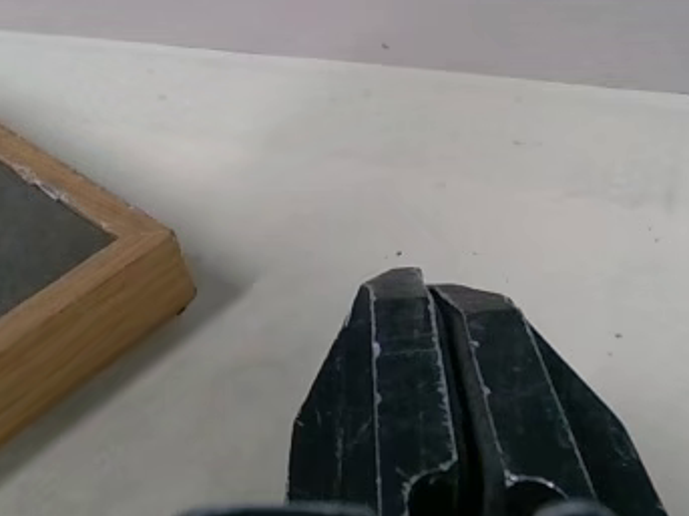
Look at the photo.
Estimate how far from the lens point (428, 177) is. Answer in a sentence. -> Relative to the camera, point (428, 177) sits at a depth of 17.4 cm.
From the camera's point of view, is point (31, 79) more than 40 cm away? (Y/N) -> N
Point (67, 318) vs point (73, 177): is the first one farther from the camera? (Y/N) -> N
